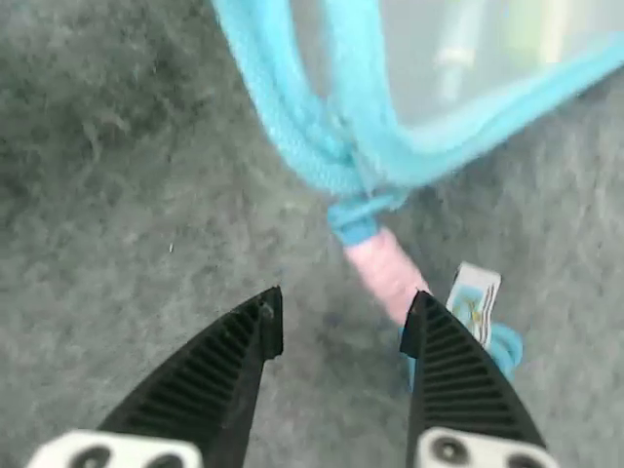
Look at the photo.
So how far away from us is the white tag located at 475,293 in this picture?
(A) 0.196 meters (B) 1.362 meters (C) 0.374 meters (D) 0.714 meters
(A)

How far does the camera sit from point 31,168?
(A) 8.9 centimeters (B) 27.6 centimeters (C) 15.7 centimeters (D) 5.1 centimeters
(C)

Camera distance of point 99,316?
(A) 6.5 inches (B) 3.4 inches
(A)

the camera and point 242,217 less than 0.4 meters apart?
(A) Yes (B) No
(A)

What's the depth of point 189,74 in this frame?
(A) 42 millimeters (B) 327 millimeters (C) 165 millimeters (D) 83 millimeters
(C)

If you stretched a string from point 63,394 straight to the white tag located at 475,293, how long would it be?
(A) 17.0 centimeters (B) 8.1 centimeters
(A)

